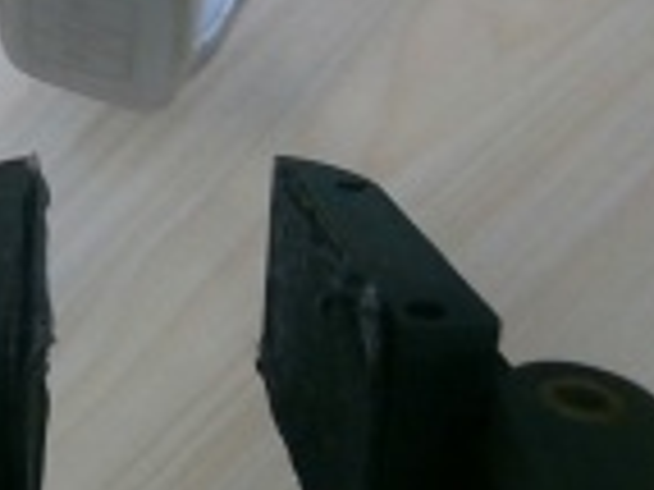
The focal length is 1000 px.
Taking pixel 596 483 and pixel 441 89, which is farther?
pixel 441 89

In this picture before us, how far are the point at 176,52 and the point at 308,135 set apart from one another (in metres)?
0.112

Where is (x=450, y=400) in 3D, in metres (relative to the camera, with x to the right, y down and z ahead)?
(0.009, 0.011, 0.080)

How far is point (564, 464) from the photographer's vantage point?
70mm

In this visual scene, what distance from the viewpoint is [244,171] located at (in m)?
0.291

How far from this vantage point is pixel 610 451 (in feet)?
0.235

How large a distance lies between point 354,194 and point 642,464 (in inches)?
1.53

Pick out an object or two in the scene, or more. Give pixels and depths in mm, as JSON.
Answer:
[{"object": "silver padlock", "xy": [93, 16], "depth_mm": 177}]

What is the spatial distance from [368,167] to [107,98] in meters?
0.109

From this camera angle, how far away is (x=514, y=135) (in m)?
0.303

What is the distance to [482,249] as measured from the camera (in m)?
0.301

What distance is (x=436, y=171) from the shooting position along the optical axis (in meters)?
0.299

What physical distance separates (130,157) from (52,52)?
95 mm

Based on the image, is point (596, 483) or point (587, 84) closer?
point (596, 483)

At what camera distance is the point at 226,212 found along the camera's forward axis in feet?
0.950

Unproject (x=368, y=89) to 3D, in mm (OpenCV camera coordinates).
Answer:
(11, -45, 297)

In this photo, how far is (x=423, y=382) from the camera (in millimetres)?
79
